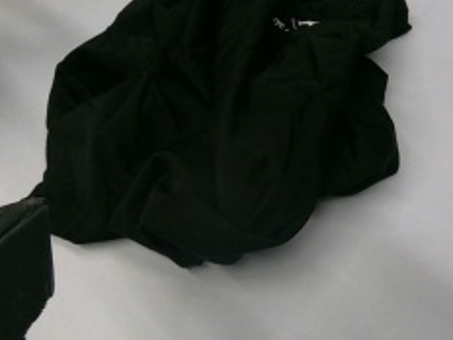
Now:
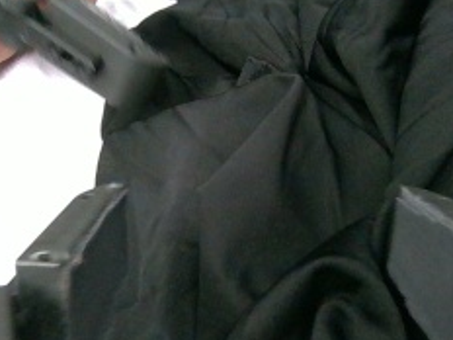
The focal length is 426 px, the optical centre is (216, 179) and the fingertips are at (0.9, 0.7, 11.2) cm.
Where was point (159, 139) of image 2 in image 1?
[80, 118]
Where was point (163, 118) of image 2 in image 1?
[82, 107]
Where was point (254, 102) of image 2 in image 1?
[124, 89]
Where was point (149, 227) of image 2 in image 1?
[80, 162]
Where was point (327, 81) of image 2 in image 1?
[167, 75]
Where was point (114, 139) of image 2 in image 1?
[55, 124]
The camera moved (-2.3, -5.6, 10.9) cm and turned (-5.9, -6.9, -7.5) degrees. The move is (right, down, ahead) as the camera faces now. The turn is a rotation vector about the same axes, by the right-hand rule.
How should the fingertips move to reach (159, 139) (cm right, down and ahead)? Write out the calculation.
In image 1: (80, 118)
Lens distortion: small
With the camera's turn undone = (80, 118) rotated by (5.9, 6.9, 7.5) degrees = (144, 61)
Disparity in y = 61 - 139 = -78 px
Pixels from centre = 61 - 179 = -118 px
Depth = (focal length × move down - pixels from centre × move ahead) / disparity = (426 × (-5.6) - (-118) × 10.9) / (-78) = (-2385.6 - (-1286.2)) / (-78) = -1099.4 / (-78) = 14.1 cm
Right of the camera = (x - centre x) × depth / focal length = (159 - 216) × 14.1 / 426 = -1.9 cm
Down from the camera = (y - centre y) × depth / focal length = (139 - 179) × 14.1 / 426 = -1.3 cm
Offset = (right, down, depth) - fingertips = (-1.9, -1.3, 14.1) - (0.9, 0.7, 11.2) = (-2.8, -2.0, 2.9) cm
Is that point where the fingertips would close? no
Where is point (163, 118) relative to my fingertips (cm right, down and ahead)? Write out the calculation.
In image 1: (82, 107)
Lens distortion: small
With the camera's turn undone = (82, 107) rotated by (5.9, 6.9, 7.5) degrees = (147, 50)
Disparity in y = 50 - 118 = -68 px
Pixels from centre = 50 - 179 = -129 px
Depth = (focal length × move down - pixels from centre × move ahead) / disparity = (426 × (-5.6) - (-129) × 10.9) / (-68) = (-2385.6 - (-1406.1)) / (-68) = -979.5 / (-68) = 14.4 cm
Right of the camera = (x - centre x) × depth / focal length = (163 - 216) × 14.4 / 426 = -1.8 cm
Down from the camera = (y - centre y) × depth / focal length = (118 - 179) × 14.4 / 426 = -2.1 cm
Offset = (right, down, depth) - fingertips = (-1.8, -2.1, 14.4) - (0.9, 0.7, 11.2) = (-2.7, -2.8, 3.2) cm
Is that point where the fingertips would close? no
